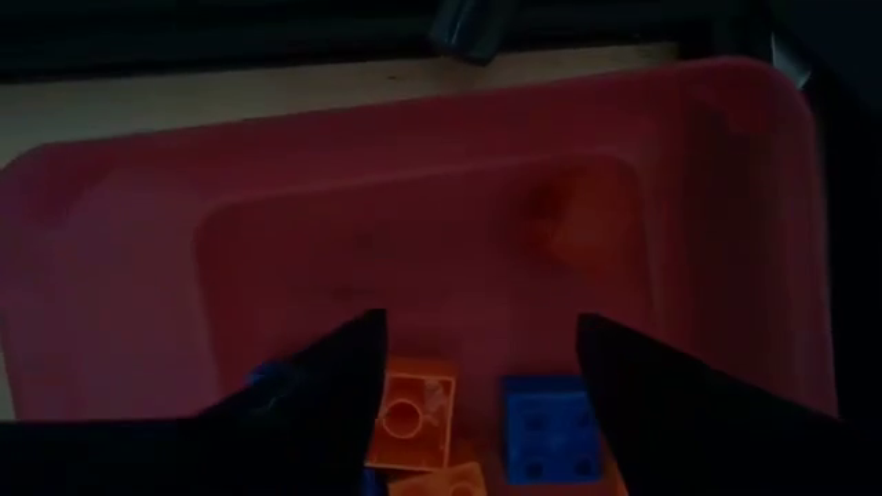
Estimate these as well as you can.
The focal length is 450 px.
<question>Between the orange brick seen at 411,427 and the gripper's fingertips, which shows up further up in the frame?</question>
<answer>The gripper's fingertips are further up in the frame.</answer>
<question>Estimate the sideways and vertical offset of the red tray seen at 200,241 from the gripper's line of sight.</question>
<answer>Just 4.0 inches to the left and 0.0 inches up.</answer>
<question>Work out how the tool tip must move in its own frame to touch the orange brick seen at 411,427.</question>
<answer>The hand-frame displacement from the fingertips to the orange brick seen at 411,427 is 0.8 inches to the left, 1.9 inches down and 0.7 inches forward.</answer>
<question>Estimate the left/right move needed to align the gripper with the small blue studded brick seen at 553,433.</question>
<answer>That's 1.0 inches to the right.</answer>
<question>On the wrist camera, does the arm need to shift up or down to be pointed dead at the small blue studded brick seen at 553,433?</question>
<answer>It's down.</answer>
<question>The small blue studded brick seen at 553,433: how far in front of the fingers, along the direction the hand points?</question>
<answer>Roughly 1.0 inches.</answer>
